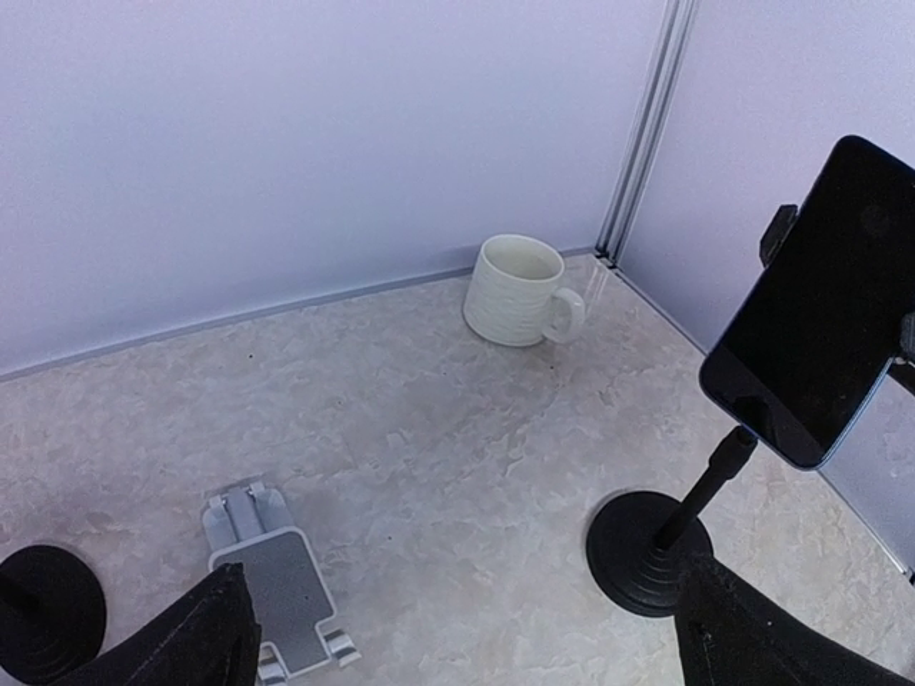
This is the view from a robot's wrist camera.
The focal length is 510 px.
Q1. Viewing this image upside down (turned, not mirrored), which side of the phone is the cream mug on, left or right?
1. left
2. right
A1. 2.

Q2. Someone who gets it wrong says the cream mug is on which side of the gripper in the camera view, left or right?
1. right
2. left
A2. 2.

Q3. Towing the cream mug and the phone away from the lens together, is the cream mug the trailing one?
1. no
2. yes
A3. 1.

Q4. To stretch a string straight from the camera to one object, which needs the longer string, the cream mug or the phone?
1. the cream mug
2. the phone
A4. 1.

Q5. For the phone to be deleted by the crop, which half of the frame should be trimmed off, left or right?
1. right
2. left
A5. 1.

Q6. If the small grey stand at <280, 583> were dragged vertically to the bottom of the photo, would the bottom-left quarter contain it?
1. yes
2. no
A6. 1.

